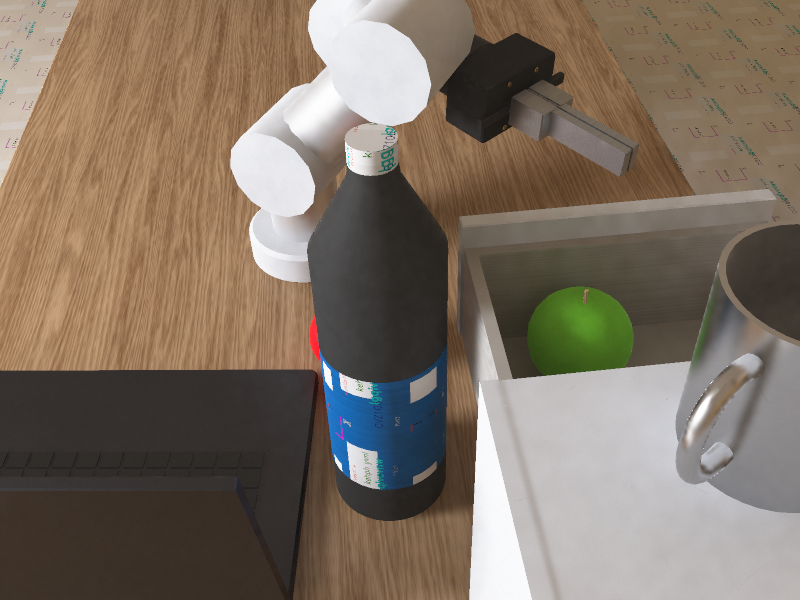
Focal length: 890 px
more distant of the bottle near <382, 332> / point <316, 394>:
Point <316, 394>.
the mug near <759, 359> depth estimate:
349 millimeters.
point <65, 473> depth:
700 millimeters.
